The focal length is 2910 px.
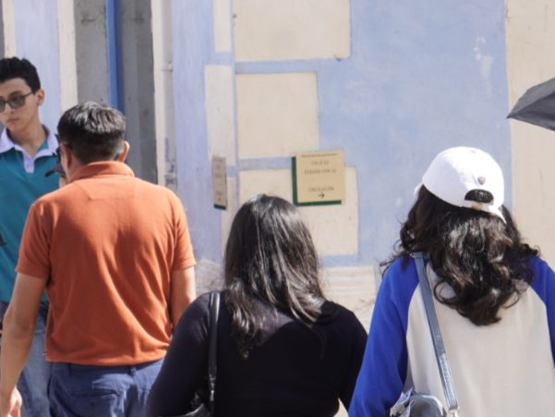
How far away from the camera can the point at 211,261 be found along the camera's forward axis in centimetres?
1367

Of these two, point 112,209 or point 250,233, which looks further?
point 112,209

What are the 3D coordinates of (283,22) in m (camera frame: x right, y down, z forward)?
(0.02, -0.82, 12.83)

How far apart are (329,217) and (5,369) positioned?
3776 mm

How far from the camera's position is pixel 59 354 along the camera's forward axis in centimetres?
933

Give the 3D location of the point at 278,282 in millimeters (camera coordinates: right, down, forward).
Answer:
(2, 189, 7444)

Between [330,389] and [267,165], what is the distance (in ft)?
17.9

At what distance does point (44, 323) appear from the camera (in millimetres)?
12373

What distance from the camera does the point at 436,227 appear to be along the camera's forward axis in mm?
6878

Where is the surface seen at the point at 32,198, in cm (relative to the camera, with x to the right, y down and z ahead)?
(-104, -4, 1248)

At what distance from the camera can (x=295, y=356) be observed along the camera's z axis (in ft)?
24.1

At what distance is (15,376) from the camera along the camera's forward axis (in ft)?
31.1

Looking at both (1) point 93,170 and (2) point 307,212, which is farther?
(2) point 307,212

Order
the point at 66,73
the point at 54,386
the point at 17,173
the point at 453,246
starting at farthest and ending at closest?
the point at 66,73, the point at 17,173, the point at 54,386, the point at 453,246

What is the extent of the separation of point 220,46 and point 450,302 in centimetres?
644

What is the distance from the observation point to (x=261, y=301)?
7.39m

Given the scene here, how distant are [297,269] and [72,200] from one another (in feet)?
6.31

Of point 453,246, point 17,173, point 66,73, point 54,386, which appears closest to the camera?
point 453,246

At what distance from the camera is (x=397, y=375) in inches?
268

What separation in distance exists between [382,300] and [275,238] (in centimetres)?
71

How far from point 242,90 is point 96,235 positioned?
11.5 feet

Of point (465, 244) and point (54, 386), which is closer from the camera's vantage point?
point (465, 244)

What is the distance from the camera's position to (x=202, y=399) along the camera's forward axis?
7394mm
